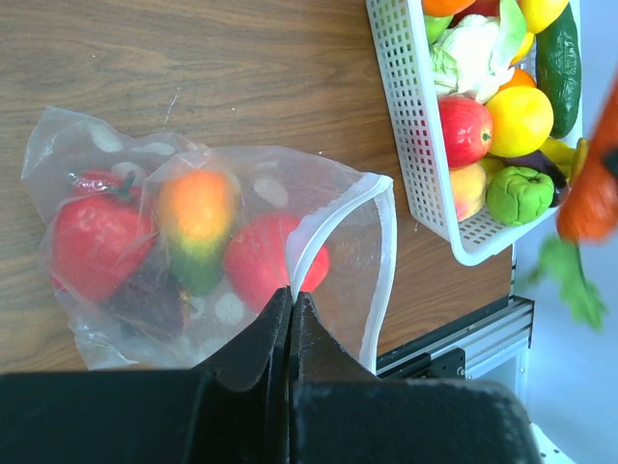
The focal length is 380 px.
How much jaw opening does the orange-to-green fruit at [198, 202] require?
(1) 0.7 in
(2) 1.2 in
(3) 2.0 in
3
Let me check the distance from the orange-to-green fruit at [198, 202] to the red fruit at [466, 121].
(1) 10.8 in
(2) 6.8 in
1
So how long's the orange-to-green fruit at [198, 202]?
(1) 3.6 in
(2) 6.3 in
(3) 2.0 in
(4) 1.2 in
1
